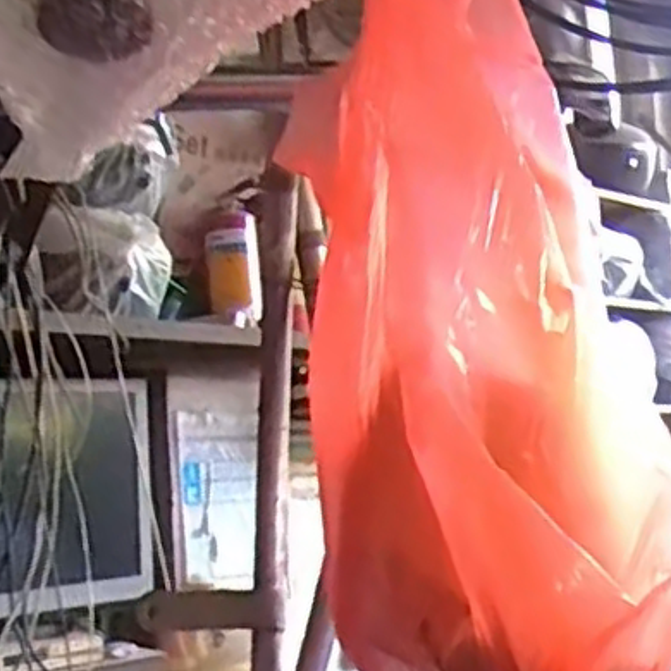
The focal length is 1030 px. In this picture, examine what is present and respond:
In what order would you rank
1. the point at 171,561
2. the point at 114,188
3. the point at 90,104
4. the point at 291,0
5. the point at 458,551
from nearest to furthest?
the point at 458,551, the point at 291,0, the point at 90,104, the point at 114,188, the point at 171,561

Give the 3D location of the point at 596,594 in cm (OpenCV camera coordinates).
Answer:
(6.6, 6.5, 25.7)

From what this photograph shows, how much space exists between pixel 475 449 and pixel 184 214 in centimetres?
225.3

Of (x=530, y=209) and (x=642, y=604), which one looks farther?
(x=530, y=209)

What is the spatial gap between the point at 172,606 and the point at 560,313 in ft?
1.84

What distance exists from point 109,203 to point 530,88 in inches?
66.22

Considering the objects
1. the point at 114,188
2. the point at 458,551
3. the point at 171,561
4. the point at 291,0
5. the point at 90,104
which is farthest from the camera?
the point at 171,561

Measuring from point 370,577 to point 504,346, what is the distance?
0.338 feet

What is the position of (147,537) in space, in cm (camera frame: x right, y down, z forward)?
(-36.6, 39.4, 203.4)

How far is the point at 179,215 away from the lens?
242.5 centimetres

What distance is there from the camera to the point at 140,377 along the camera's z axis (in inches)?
83.69

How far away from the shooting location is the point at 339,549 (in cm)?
38.1

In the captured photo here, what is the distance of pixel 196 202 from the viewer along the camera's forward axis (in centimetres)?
249.8

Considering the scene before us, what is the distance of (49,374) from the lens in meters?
1.06

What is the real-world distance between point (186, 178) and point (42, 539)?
54.22 inches

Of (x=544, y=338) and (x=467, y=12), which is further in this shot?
(x=467, y=12)

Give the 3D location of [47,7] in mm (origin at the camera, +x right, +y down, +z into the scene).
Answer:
(-87, -99, 318)

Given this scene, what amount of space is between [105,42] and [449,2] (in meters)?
0.13

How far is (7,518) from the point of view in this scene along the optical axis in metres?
1.07

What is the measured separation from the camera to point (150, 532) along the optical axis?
6.732 feet

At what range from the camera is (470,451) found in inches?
11.89

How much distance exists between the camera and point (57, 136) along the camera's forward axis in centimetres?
39.3

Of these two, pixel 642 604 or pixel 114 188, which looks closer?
pixel 642 604
